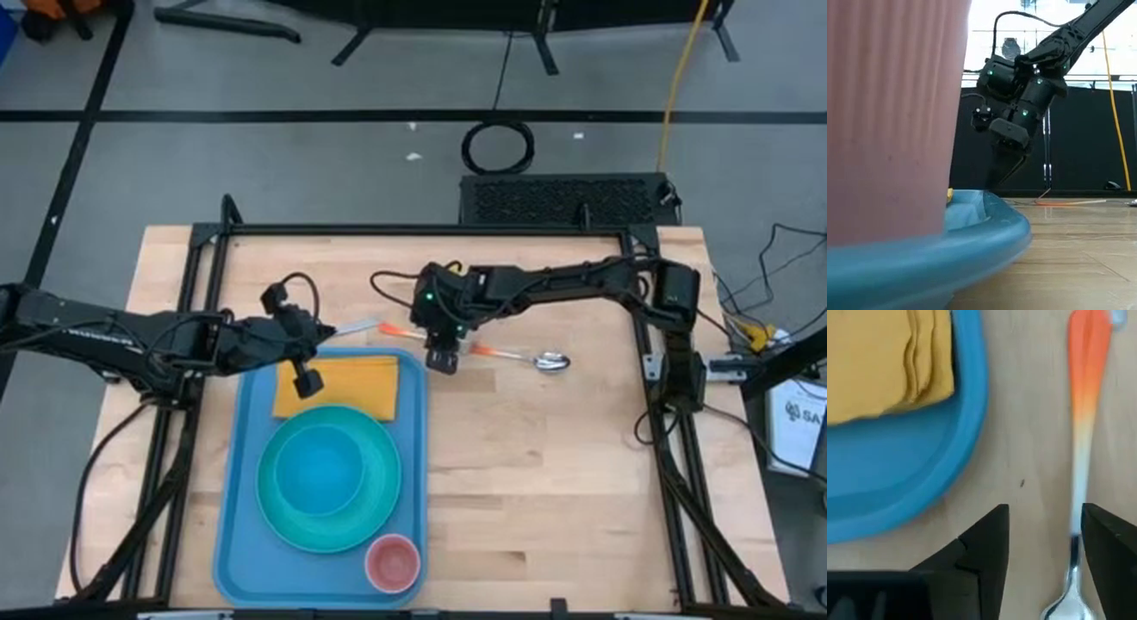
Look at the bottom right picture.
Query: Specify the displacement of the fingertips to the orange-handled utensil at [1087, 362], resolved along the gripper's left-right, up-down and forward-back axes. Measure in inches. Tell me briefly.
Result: 0.9in to the right, 2.2in up and 2.0in forward to get there.
